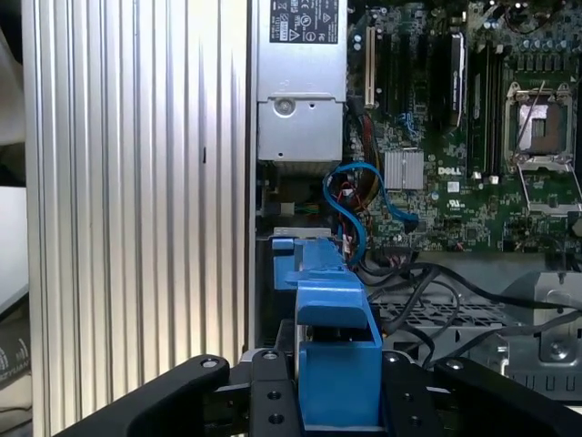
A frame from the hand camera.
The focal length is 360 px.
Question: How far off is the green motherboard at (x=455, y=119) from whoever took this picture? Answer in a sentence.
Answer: From the viewpoint of this photo, the green motherboard at (x=455, y=119) is 342 millimetres away.

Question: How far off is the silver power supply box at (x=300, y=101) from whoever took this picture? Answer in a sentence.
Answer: From the viewpoint of this photo, the silver power supply box at (x=300, y=101) is 264 millimetres away.

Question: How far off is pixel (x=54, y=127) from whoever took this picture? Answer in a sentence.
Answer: From the viewpoint of this photo, pixel (x=54, y=127) is 424 millimetres away.

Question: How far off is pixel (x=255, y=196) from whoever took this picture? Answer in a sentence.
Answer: From the viewpoint of this photo, pixel (x=255, y=196) is 274 millimetres away.

